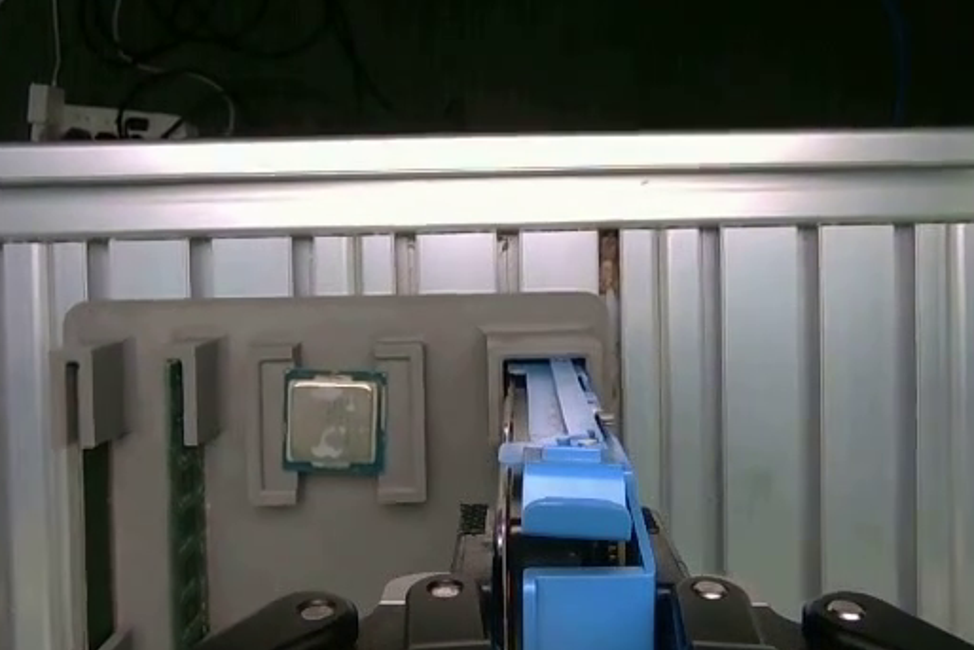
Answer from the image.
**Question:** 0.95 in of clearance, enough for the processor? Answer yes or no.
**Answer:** no

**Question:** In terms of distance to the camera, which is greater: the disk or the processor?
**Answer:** the processor

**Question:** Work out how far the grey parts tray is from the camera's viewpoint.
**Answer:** 11 in

